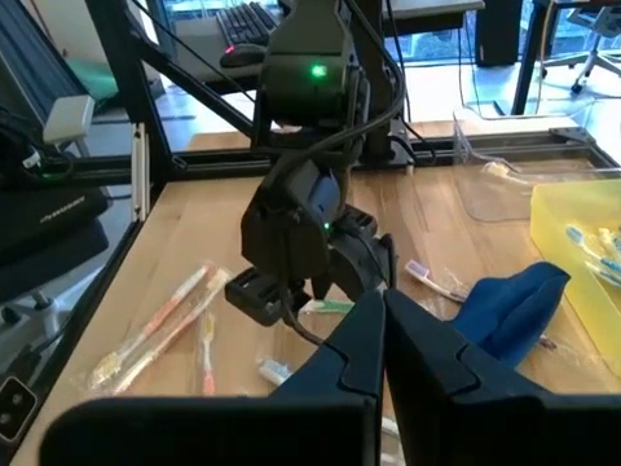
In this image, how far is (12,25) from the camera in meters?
2.62

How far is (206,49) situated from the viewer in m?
1.11

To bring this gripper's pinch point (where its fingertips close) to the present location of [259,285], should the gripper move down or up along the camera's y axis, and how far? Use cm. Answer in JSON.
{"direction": "down", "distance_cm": 2.8}

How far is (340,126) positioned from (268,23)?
3.353 ft

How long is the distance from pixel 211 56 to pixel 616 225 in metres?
0.94

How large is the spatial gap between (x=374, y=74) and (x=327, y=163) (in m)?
0.33

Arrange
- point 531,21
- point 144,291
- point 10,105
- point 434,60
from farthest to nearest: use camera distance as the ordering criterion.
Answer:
point 434,60 > point 531,21 > point 10,105 > point 144,291

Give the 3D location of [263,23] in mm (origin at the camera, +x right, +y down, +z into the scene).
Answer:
(-129, -586, 1187)

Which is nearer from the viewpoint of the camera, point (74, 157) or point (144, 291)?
point (144, 291)

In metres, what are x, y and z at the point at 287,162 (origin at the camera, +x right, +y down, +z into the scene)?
(-0.015, -0.048, 0.289)

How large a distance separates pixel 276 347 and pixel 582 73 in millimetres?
3653

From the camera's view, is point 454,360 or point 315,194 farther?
point 315,194

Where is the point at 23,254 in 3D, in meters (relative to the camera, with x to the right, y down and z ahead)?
(-0.717, 0.054, 1.117)

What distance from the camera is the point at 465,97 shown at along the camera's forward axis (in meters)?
3.02

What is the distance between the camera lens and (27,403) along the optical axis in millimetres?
405

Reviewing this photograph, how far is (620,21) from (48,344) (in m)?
3.76

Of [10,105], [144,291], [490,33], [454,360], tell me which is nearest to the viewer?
[454,360]

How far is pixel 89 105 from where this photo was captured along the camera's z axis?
3.990 feet

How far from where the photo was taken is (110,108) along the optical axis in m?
3.44

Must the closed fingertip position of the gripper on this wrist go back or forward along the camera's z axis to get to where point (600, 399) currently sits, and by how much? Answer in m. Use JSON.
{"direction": "back", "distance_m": 0.075}

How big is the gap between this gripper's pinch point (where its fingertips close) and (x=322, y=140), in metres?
0.21

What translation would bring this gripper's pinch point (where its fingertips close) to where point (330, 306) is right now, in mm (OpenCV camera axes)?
(4, 65, 371)

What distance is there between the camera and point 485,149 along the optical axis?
2.325 ft

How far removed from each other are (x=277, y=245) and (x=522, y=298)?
275 mm

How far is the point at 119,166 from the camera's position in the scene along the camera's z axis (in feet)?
2.53

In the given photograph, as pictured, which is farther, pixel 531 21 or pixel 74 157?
pixel 531 21

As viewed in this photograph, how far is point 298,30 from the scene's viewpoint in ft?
1.01
